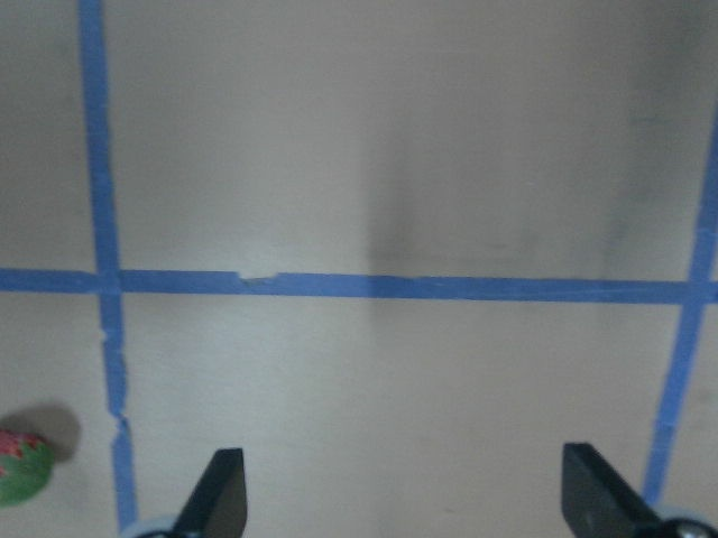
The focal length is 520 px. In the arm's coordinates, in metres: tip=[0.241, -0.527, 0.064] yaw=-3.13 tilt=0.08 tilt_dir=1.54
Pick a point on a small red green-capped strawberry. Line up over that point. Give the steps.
Small red green-capped strawberry: at (26, 454)
Where the gripper would land: (390, 374)
Gap right in the image ≈ -0.152 m
Gap up in the image ≈ -0.025 m
Image right, in the arm's axes = (cos(yaw), sin(yaw)) = (cos(-3.13), sin(-3.13)) = (-1.000, -0.012)
Image up, in the arm's axes = (-sin(yaw), cos(yaw)) = (0.012, -1.000)
Move = gap right × image right + gap up × image up = -0.152 × (-1.000, -0.012) + (-0.025) × (0.012, -1.000) = (0.152, 0.027) m
New position = tip + move = (0.241, -0.527) + (0.152, 0.027) = (0.393, -0.500) m
Length of the move = √(0.152² + 0.027²) = 0.154 m
Lined up before moving (within 0.02 m)? 0.154 ≥ 0.02, so no
